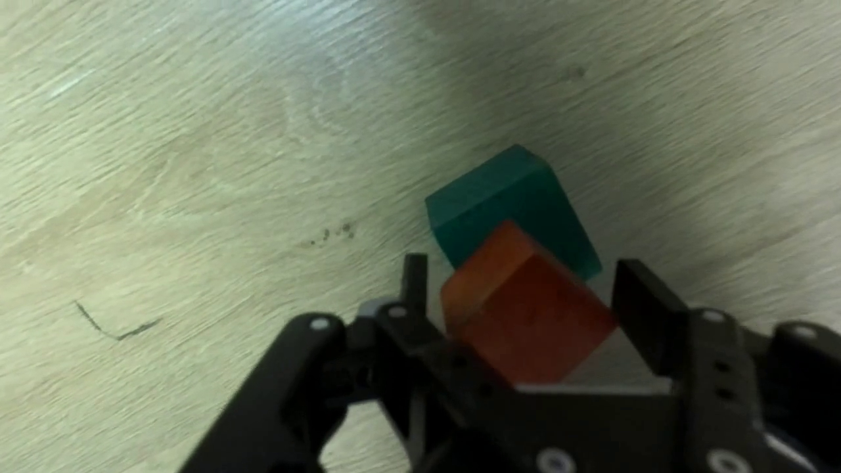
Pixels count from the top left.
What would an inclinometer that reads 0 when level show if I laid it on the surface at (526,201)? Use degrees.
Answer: 2
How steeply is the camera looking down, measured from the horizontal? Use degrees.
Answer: 71
